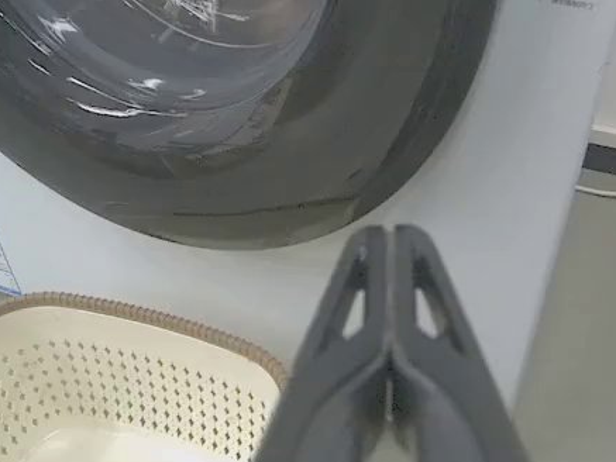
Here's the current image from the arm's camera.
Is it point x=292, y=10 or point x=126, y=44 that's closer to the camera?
point x=292, y=10

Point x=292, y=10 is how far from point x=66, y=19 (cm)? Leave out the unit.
19.6

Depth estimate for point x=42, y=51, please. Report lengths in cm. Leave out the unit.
52.8

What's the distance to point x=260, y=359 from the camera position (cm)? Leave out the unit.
55.3

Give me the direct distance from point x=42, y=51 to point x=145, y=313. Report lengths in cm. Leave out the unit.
22.1

